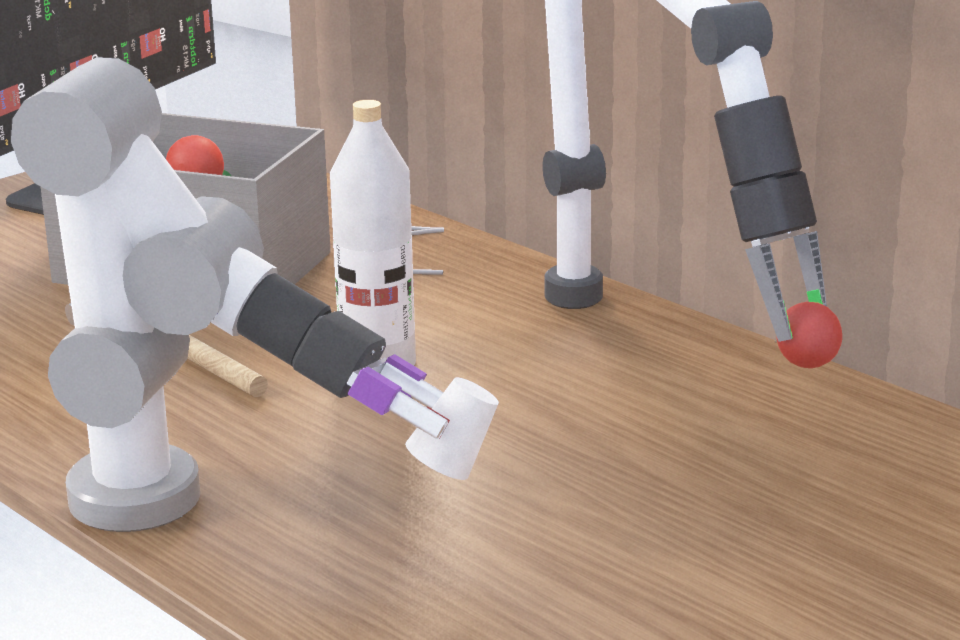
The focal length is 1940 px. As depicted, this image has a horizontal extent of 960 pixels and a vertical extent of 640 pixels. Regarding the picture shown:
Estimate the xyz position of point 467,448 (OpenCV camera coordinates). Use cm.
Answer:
(-1.2, 11.9, 179.8)

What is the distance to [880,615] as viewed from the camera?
1.742 metres

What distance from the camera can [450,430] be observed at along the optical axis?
70.49 inches

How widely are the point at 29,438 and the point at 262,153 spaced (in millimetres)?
592

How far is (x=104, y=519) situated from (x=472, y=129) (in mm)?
1159

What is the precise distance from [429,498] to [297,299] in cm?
26.6

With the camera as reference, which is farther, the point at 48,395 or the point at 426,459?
the point at 48,395

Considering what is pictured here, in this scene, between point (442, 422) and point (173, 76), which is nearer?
point (442, 422)

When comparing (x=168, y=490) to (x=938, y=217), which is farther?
(x=938, y=217)

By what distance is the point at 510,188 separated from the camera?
286.3cm

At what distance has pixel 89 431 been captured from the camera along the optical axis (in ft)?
6.256

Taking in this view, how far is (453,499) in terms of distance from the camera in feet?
6.388

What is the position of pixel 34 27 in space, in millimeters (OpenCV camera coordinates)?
(-596, -391, 2596)

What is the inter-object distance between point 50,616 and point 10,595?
0.355ft

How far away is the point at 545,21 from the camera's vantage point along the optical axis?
270.4cm

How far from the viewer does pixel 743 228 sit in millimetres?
1856

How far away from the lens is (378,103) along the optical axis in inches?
83.37

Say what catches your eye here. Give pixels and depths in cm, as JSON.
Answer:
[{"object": "bottle", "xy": [374, 233], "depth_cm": 213.2}]
